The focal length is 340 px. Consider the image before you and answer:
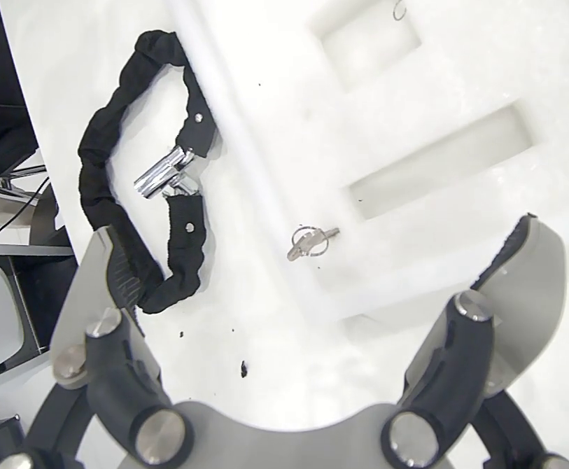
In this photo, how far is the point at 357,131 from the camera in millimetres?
181

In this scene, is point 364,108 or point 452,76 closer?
point 452,76

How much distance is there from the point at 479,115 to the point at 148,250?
0.968ft

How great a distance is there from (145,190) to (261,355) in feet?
0.54

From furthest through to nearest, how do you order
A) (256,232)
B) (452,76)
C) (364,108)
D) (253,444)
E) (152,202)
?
(152,202)
(256,232)
(364,108)
(452,76)
(253,444)

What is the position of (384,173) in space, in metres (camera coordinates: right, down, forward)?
(0.053, -0.033, 0.178)

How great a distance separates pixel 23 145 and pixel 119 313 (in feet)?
2.48

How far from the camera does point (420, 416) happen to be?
2.44 inches

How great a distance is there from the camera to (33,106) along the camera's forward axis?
38.1cm

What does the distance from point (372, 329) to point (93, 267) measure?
0.19 m

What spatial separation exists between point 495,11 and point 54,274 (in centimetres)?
87.4

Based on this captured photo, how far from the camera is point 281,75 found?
0.636ft

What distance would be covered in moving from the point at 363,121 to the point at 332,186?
40 mm

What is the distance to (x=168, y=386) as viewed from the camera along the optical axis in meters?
0.35

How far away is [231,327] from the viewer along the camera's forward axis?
0.30 meters

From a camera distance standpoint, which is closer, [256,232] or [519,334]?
[519,334]

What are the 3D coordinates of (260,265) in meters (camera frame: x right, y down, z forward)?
(-0.021, 0.025, 0.270)

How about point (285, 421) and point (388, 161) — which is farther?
point (285, 421)

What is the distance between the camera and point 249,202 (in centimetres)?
26.2

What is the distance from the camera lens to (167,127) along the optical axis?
0.947 feet

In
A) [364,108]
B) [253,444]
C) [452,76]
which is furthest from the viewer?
[364,108]

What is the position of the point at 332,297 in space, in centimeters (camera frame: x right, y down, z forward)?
(2.8, 3.8, 20.4)

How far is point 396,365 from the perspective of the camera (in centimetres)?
23.0
